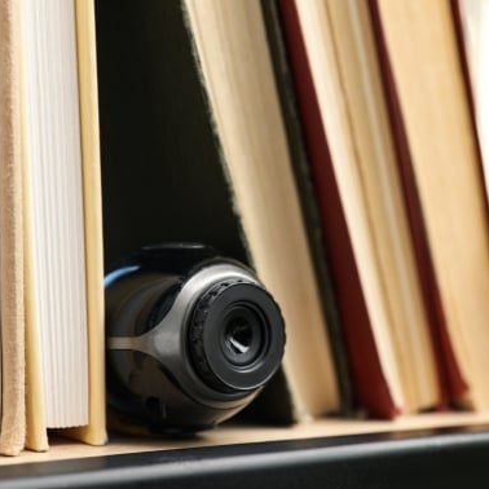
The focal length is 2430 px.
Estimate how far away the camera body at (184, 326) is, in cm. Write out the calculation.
Endpoints: (190, 242), (190, 433)
Real size ~ 5.3 cm
Apparent size = 433 - 242 = 191 px
Distance = focal length * real size / apparent size = 2430 * 5.3 / 191 = 67.4 cm
